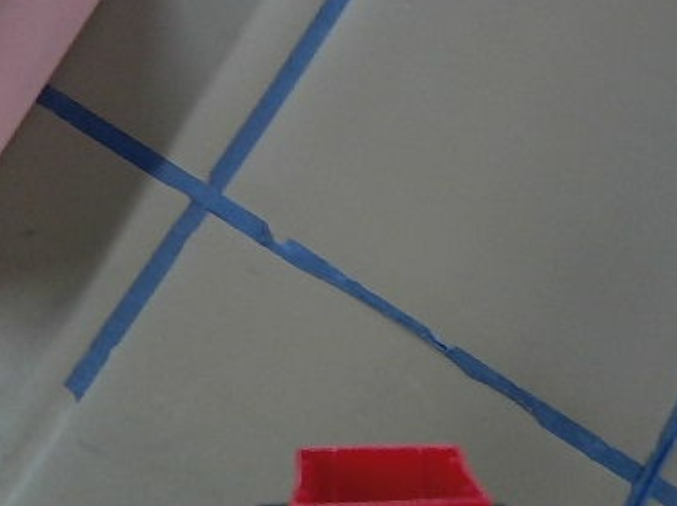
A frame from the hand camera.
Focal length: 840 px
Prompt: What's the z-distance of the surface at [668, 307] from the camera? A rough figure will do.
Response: About 40 centimeters.

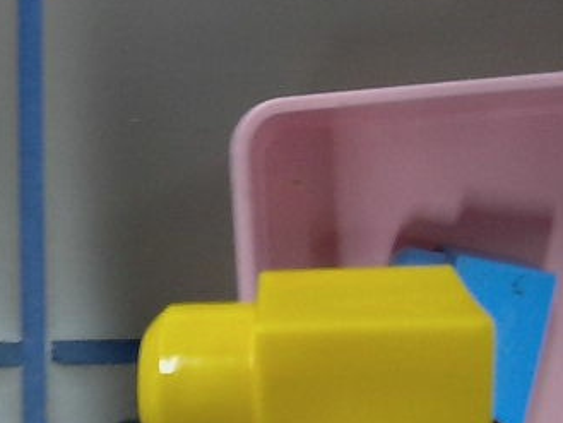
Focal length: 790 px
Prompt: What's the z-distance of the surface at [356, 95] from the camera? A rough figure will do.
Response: About 22 centimeters.

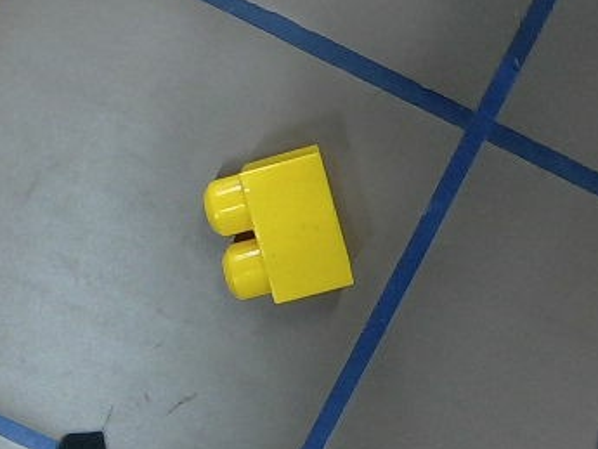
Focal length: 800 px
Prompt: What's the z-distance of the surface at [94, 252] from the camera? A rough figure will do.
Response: About 40 centimeters.

